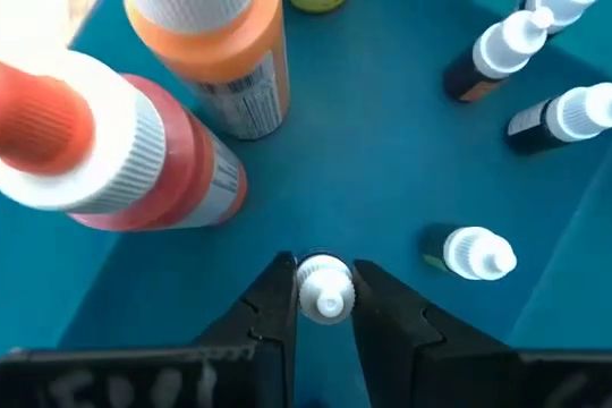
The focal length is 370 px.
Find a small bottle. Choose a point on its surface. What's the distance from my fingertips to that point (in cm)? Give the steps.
Where the fingertips would meet: at (328, 271), depth ~ 11.0 cm
Small bottle: at (569, 118), depth ~ 12.3 cm
Forward = object depth - fingertip depth = 12.3 - 11.0 = 1.3 cm
Right of the fingertips ~ 8.3 cm
Down from the fingertips ~ -4.9 cm
Straight-line distance = sqrt(forward**2 + right**2 + down**2) = sqrt(1.3**2 + 8.3**2 + (-4.9)**2) = 9.7 cm
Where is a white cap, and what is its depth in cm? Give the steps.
Location: (481, 258)
Opposite edges: (444, 251), (514, 255)
Apparent size = sqrt((514 - 444)**2 + (255 - 251)**2) = 70 px
Real size ~ 2.2 cm
Depth = focal length * real size / apparent size = 370 * 2.2 / 70 = 11.6 cm
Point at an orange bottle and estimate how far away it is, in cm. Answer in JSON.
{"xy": [214, 39], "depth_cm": 7.7}
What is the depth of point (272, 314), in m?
0.068
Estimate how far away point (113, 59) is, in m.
0.151
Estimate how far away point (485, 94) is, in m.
0.156
